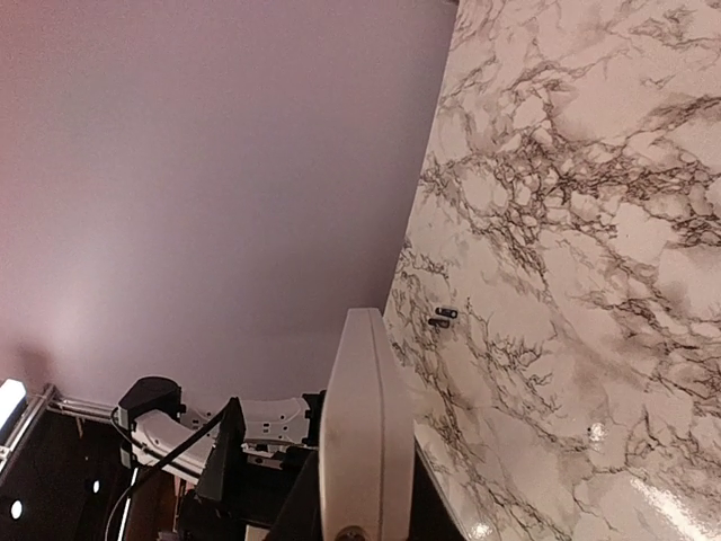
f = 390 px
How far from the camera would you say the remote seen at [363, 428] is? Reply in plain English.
From where the picture was taken, the remote seen at [363, 428] is about 2.4 in away.
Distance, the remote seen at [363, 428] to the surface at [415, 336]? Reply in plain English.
Going straight from the remote seen at [363, 428] to the surface at [415, 336] covers 21.4 in.
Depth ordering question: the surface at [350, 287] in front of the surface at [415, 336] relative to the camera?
No.
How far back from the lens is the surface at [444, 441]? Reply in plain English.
From where the picture was taken, the surface at [444, 441] is about 17.9 in away.
